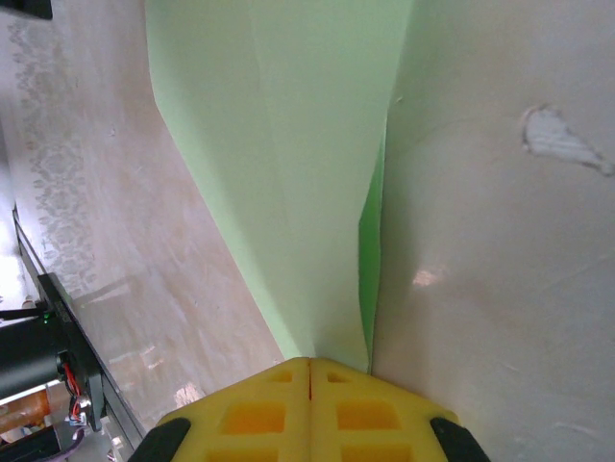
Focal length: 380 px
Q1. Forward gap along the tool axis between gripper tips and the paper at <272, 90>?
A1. 0.026 m

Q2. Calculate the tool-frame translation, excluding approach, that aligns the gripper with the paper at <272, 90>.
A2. left by 0.009 m / up by 0.064 m

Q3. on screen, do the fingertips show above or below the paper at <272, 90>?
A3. below

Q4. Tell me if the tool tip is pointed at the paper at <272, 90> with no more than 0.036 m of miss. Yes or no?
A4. no

